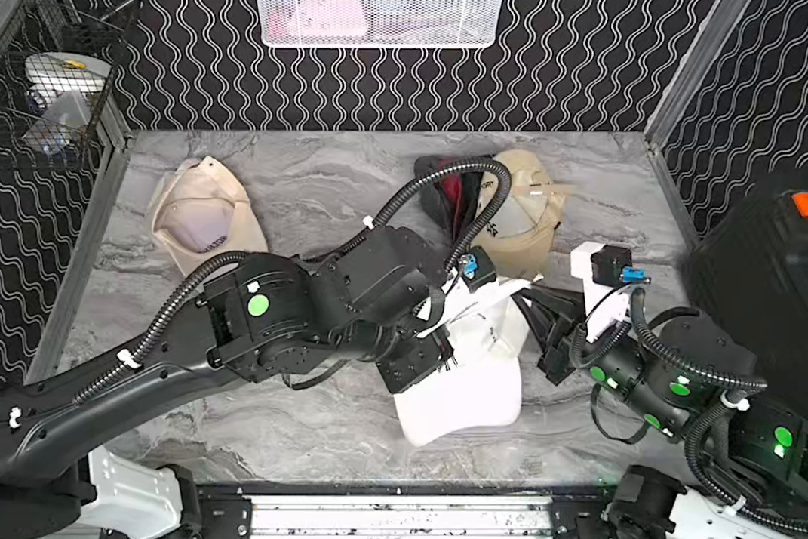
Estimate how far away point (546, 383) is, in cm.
89.4
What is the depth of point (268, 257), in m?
0.434
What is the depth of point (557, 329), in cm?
57.3
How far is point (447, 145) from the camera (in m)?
1.221
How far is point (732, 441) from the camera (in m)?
0.469
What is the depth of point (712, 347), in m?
0.458
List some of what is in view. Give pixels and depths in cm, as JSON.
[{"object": "black plastic tool case", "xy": [788, 284], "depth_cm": 75.6}, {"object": "pink triangular card", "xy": [323, 16], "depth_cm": 89.4}]
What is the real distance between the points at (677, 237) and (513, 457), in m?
0.546
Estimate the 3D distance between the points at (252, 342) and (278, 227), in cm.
69.8
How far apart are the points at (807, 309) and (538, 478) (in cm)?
42.3
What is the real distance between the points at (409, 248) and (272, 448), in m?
0.549
